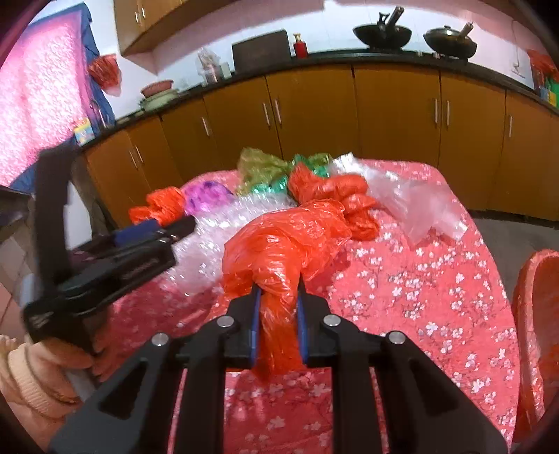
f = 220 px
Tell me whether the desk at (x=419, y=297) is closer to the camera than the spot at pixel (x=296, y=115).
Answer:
Yes
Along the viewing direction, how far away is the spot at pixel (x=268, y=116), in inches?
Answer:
35.9
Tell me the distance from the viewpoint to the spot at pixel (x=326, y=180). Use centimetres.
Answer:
22.4
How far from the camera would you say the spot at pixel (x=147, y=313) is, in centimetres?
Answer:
19.7
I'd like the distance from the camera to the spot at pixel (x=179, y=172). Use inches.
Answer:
52.7
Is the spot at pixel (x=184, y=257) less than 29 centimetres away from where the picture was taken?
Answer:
Yes
